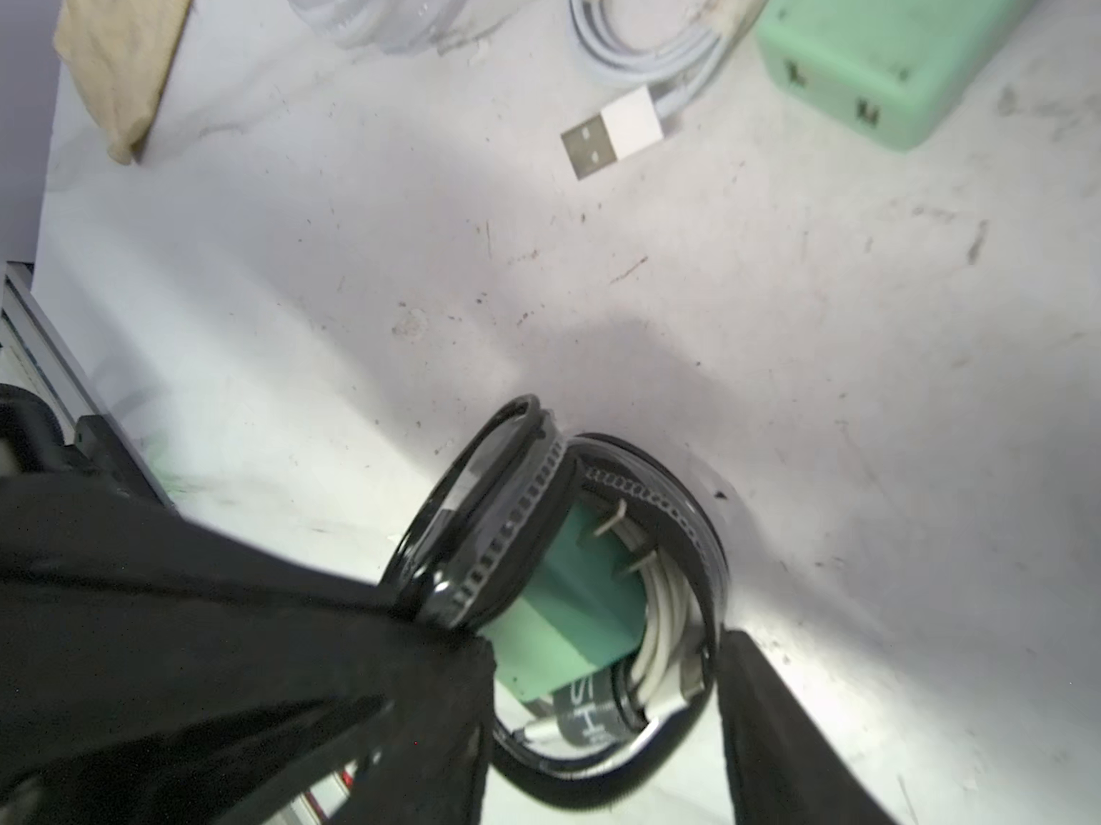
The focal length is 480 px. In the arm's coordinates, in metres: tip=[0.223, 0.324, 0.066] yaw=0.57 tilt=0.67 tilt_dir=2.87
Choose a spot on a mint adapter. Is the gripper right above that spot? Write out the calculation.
Mint adapter: at (568, 620)
Where the gripper would land: (650, 612)
Offset right in the image ≈ -0.015 m
Offset up in the image ≈ -0.001 m
Image right, in the arm's axes = (cos(yaw), sin(yaw)) = (cos(0.57), sin(0.57)) = (0.842, 0.540)
Image up, in the arm's axes = (-sin(yaw), cos(yaw)) = (-0.540, 0.842)
Move = offset right × image right + offset up × image up = -0.015 × (0.842, 0.540) + (-0.001) × (-0.540, 0.842) = (-0.012, -0.009) m
Goal = tip + move = (0.223, 0.324) + (-0.012, -0.009) = (0.211, 0.315) m
Distance to move = √((-0.012)² + (-0.009)²) = 0.015 m
Lined up (within 0.02 m)? 0.015 < 0.02, so yes
